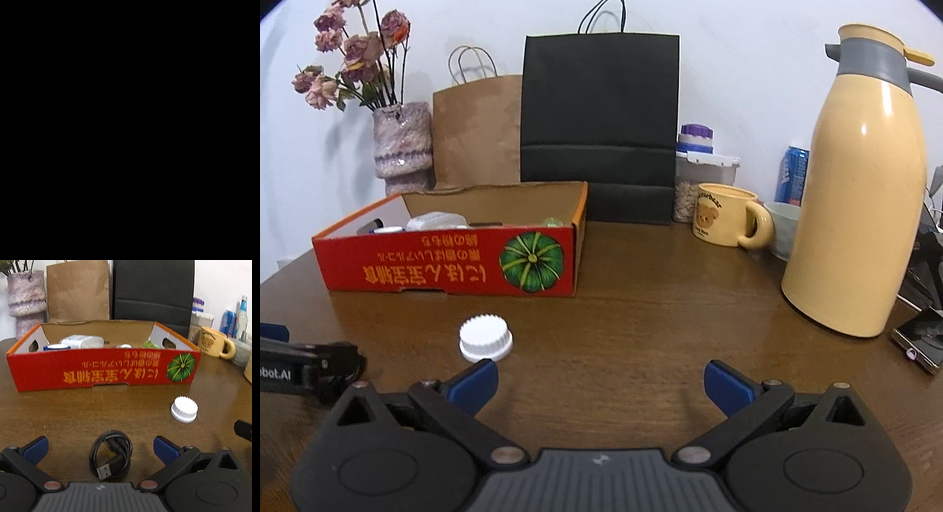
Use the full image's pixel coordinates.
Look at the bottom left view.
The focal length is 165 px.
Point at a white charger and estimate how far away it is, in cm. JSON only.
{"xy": [80, 341], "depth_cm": 33.2}
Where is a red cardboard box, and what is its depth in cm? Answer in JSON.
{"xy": [102, 369], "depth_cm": 25.1}
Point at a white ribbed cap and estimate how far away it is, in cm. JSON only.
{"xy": [183, 408], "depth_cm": 20.8}
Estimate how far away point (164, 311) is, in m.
0.438
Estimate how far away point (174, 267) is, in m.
0.349
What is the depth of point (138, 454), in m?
0.171
